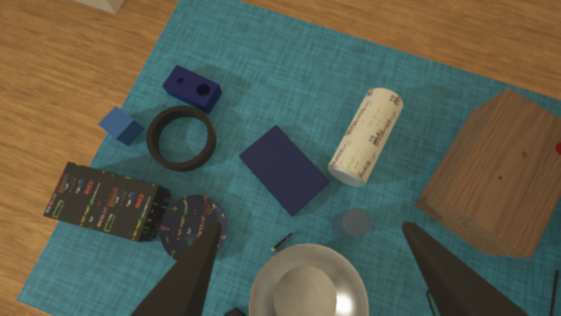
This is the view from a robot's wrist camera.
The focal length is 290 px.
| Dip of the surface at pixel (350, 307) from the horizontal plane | 45° |
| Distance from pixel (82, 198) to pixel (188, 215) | 12.4cm |
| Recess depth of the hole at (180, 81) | 0.5cm |
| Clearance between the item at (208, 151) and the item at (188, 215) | 3.7cm |
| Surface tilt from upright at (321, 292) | 90° |
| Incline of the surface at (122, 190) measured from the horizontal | 0° |
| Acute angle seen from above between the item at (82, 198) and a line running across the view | 14° |
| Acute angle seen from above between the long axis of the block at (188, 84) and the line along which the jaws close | 26° |
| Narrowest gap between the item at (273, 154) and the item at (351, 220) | 3.7cm |
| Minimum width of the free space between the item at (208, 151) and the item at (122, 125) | 1.8cm |
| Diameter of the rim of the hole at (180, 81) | 1.0cm |
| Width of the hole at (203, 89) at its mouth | 2.0cm |
